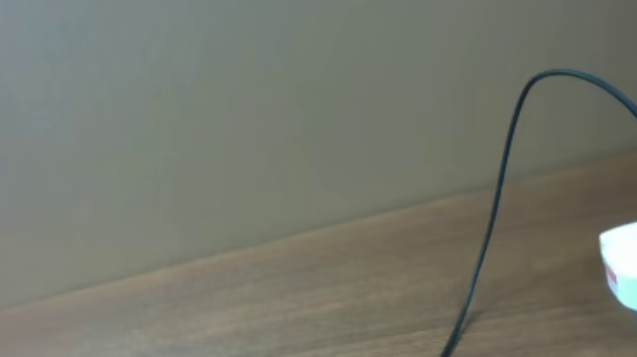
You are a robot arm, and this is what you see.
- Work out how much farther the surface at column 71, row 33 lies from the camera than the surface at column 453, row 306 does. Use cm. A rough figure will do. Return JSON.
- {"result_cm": 19}
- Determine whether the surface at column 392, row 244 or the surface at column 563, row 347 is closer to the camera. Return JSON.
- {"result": "surface at column 563, row 347"}
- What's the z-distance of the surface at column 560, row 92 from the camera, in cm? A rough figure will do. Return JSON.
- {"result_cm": 55}
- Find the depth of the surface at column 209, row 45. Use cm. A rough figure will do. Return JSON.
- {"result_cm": 59}
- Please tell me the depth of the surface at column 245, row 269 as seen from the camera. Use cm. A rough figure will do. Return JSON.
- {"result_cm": 62}
